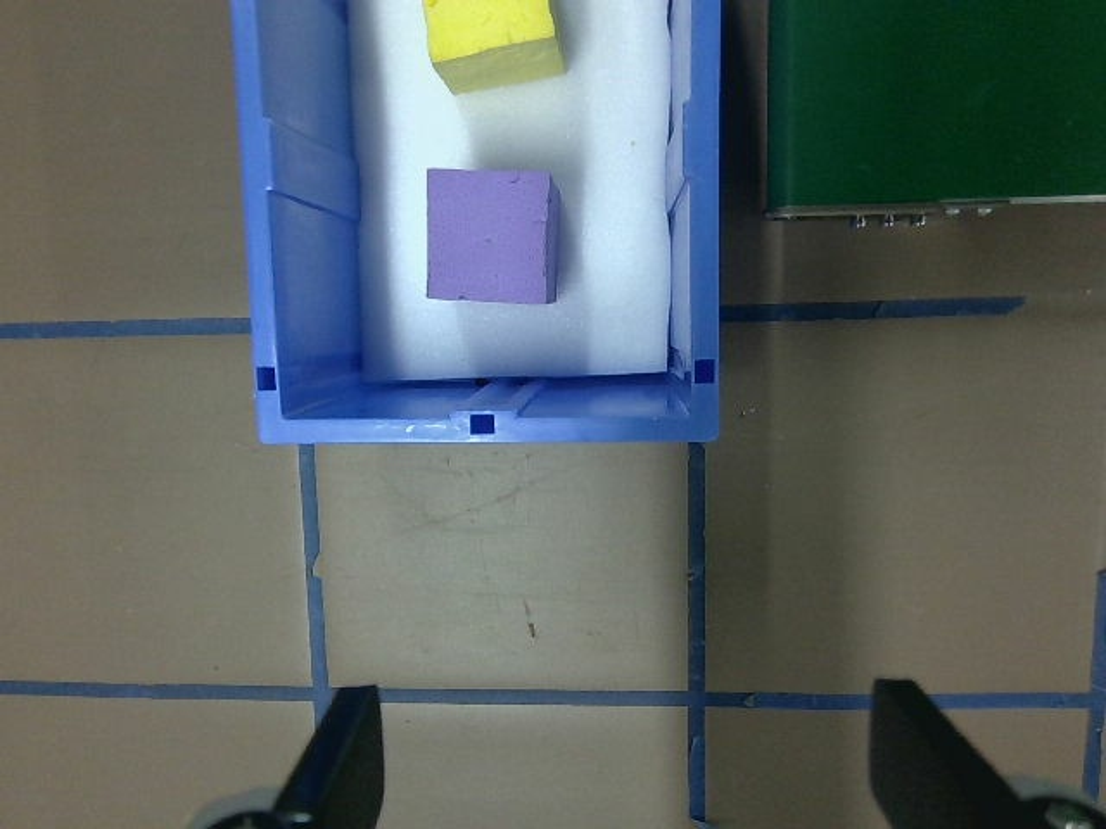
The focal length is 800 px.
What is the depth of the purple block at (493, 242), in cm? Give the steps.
Real size ~ 6.3 cm
Edges: (493, 171), (493, 303)
Size in pixels = 303 - 171 = 132 px
Distance = focal length * real size / size in pixels = 800 * 6.3 / 132 = 38.2 cm
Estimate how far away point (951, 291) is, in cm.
45.1
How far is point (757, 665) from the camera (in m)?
0.49
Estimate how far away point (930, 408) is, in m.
0.46
